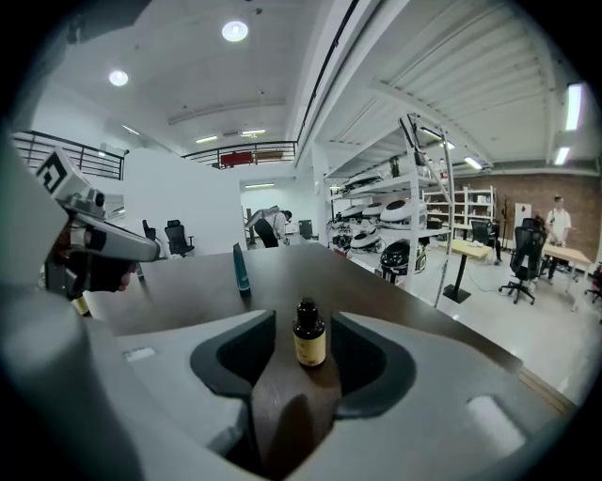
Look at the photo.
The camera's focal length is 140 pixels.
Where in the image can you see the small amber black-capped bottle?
(309, 337)
